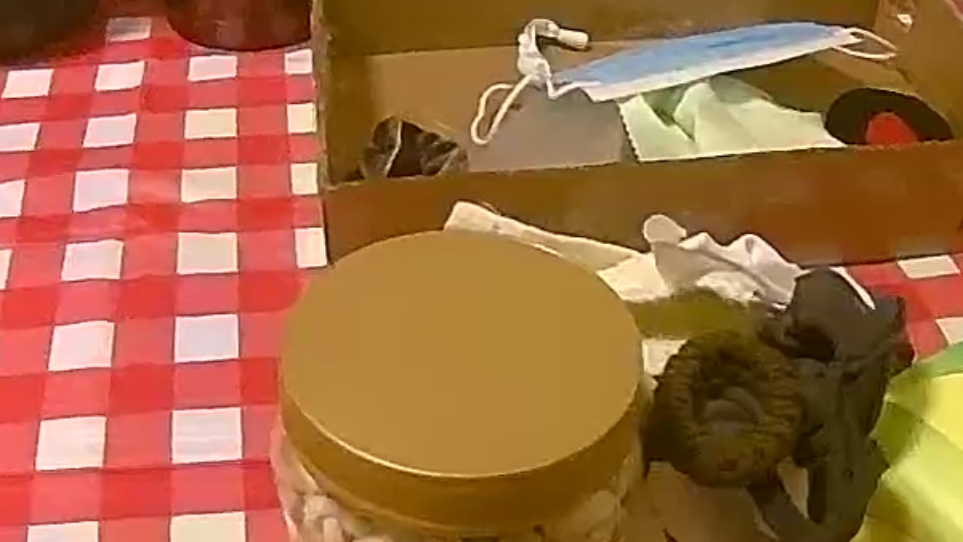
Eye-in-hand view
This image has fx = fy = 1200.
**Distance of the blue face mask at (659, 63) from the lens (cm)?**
57.4 centimeters

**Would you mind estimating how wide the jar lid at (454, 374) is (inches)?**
3.5 inches

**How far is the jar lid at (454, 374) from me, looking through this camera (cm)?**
29.1 centimeters

